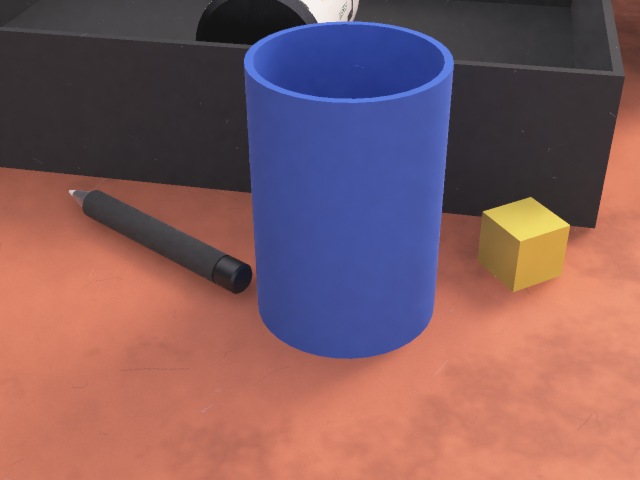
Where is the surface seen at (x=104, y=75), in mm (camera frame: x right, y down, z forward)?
(-102, -77, 418)

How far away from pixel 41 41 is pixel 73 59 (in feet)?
0.06

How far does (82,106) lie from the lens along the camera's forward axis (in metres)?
0.43

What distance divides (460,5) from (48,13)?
0.30 meters

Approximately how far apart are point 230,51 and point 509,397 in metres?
0.20

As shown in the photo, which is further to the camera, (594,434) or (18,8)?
(18,8)

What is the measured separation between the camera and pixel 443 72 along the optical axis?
296 millimetres

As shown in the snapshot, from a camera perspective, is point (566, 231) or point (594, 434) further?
point (566, 231)

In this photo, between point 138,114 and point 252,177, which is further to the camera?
point 138,114

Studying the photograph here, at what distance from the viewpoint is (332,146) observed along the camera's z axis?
28.6cm

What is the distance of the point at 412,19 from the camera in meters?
0.63

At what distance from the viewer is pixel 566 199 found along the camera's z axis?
0.40 meters

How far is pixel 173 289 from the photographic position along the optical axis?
1.222 feet

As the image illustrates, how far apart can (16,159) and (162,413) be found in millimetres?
203

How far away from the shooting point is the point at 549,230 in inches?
14.23

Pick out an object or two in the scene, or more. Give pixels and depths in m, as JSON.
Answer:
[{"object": "mug", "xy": [347, 183], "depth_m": 0.293}, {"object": "marker", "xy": [166, 240], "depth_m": 0.382}]

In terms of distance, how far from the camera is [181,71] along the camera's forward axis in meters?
0.41

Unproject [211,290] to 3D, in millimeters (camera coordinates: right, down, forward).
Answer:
(-45, 21, 372)
